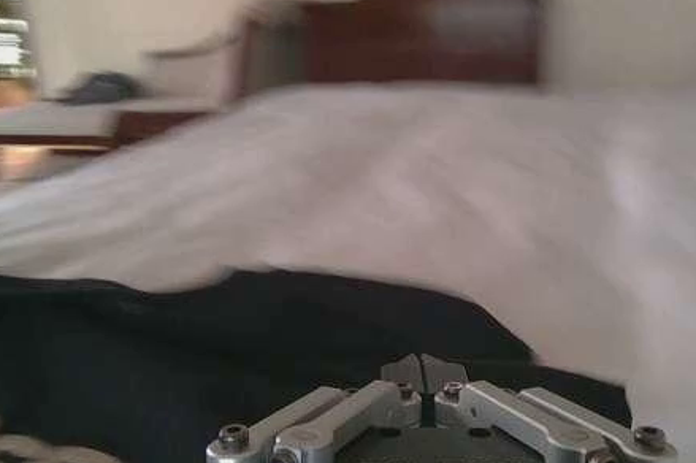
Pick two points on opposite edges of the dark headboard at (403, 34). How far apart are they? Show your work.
Actual span ≈ 109.9 cm
Edge pixels: (303, 34), (541, 34)
Span in pixels = 541 − 303 = 238 px
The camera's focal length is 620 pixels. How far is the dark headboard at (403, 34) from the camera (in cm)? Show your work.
Distance from the camera = focal length × actual span ÷ span in pixels = 620 × 109.9 ÷ 238 = 286.3 cm
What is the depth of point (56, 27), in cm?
381.1
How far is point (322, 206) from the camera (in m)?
0.616
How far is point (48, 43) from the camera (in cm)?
386.3
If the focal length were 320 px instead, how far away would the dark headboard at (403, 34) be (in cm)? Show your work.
Distance from the camera = focal length × actual span ÷ span in pixels = 320 × 109.9 ÷ 238 = 147.8 cm
